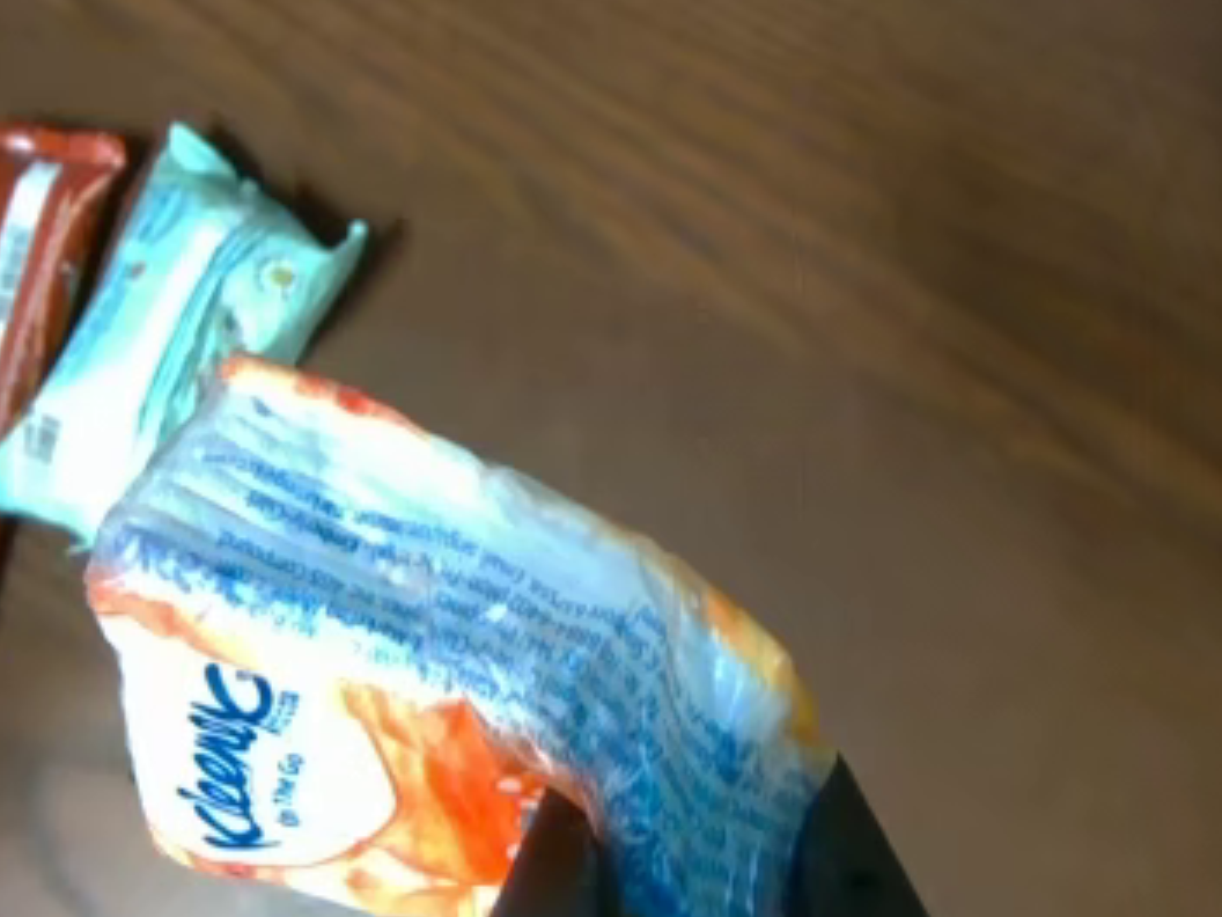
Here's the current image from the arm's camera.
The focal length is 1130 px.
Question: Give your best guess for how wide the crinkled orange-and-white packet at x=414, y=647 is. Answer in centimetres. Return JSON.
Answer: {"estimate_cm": 5.6}

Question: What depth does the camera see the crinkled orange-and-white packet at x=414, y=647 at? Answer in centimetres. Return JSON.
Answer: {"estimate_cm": 7.9}

